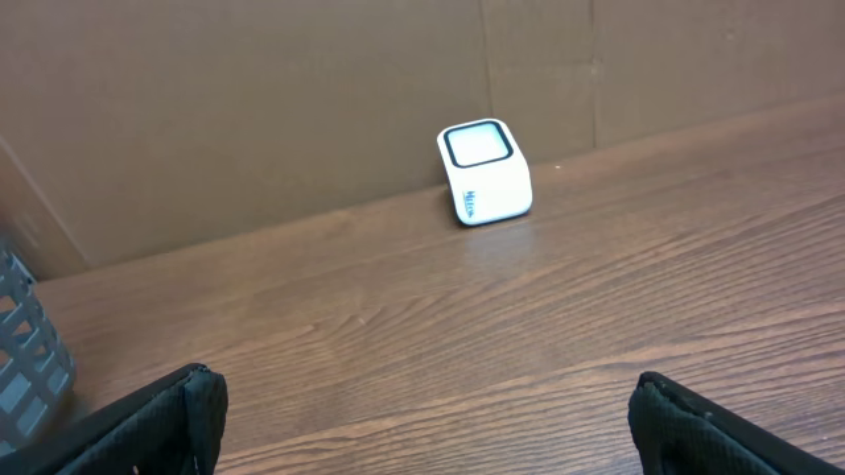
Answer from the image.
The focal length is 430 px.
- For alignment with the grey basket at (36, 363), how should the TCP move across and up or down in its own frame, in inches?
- Move 10.9 inches left and 5.6 inches down.
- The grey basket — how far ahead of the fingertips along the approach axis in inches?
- 6.4 inches ahead.
